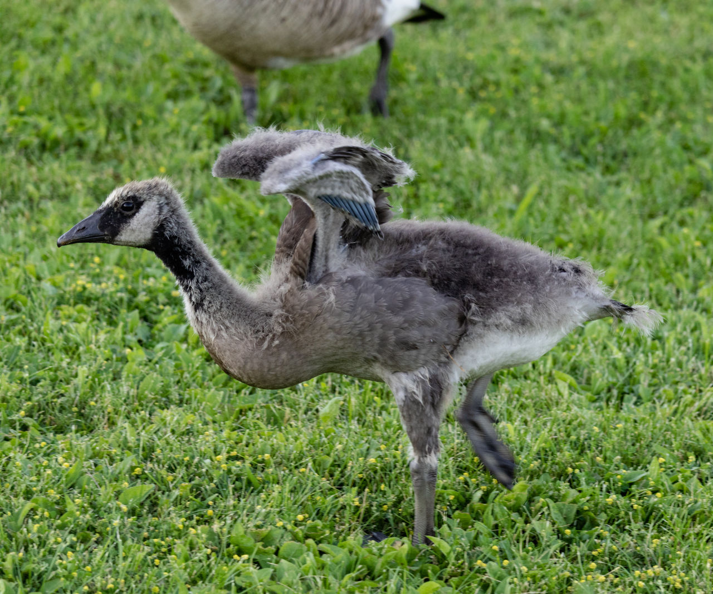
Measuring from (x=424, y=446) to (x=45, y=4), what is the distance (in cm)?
1120

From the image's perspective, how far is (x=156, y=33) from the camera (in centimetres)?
1762

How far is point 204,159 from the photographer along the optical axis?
1408cm

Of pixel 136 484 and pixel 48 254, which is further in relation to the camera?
pixel 48 254

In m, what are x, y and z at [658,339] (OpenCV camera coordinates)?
(1.94, 0.27, 11.16)

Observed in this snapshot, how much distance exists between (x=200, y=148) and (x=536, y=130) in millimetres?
3254

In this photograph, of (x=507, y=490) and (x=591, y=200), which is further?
(x=591, y=200)

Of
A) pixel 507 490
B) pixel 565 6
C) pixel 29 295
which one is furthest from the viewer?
pixel 565 6

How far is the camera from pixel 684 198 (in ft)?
46.8

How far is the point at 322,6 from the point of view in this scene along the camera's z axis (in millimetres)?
14133

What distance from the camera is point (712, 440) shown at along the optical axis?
940cm

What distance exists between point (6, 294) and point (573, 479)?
3.85 metres

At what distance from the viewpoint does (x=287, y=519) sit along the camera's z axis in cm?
818

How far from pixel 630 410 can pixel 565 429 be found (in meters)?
0.57

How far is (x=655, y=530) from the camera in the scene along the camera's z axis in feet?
27.3

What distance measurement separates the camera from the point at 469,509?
28.4 ft

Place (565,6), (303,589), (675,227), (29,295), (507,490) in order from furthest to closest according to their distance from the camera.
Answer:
(565,6) → (675,227) → (29,295) → (507,490) → (303,589)

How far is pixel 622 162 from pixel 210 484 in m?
7.63

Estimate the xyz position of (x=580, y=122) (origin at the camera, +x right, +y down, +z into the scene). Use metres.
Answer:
(2.03, -1.58, 15.77)

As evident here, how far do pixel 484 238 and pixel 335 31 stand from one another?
22.0 ft

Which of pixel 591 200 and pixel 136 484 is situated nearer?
pixel 136 484

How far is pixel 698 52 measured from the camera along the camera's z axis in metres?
18.5

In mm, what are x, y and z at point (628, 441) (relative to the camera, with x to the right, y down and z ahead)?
(1471, 780, 9422)
